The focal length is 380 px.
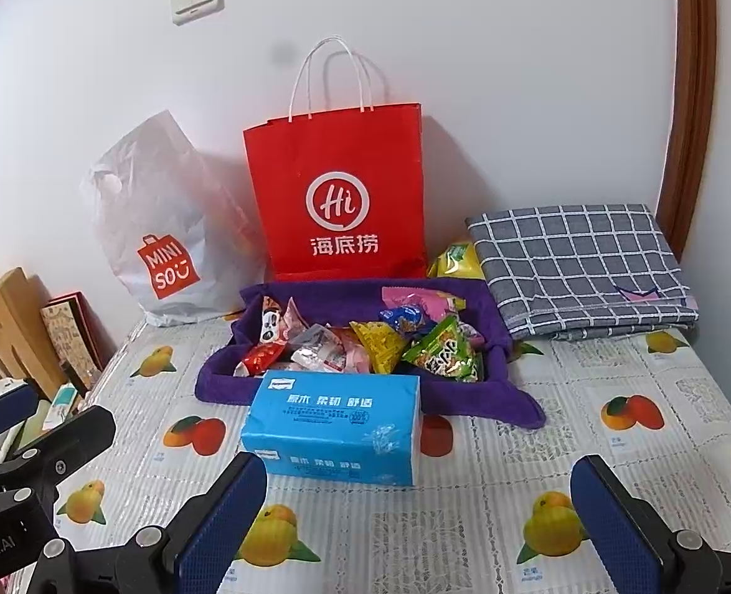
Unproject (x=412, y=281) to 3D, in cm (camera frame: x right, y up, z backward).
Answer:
(6.6, 2.3, -53.9)

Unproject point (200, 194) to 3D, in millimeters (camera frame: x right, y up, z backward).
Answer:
(-233, 147, -490)

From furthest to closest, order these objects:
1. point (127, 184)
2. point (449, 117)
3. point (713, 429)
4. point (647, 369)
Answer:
point (449, 117), point (127, 184), point (647, 369), point (713, 429)

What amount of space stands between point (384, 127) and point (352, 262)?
0.641 feet

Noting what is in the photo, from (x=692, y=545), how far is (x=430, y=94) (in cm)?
59.7

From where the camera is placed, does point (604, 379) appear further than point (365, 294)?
No

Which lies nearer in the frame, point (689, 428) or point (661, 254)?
point (689, 428)

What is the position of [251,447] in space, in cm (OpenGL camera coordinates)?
(-10.7, -13.1, -31.6)

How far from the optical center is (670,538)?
5.0cm

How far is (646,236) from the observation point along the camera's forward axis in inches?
20.26

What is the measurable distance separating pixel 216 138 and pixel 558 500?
0.678 m

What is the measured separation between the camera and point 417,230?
51.5 centimetres

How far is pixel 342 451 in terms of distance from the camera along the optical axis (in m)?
0.298

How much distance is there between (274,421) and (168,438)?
6.92 inches

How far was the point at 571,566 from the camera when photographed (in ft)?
0.692

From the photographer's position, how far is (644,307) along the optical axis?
17.21 inches

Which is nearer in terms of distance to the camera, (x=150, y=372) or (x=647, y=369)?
(x=647, y=369)

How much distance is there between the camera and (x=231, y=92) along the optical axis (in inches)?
20.75

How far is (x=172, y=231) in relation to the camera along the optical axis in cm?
48.6

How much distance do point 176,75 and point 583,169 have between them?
0.698 m

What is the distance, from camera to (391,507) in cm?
29.2

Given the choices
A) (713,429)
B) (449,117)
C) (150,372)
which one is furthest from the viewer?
(449,117)

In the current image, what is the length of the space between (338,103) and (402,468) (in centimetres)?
50.8
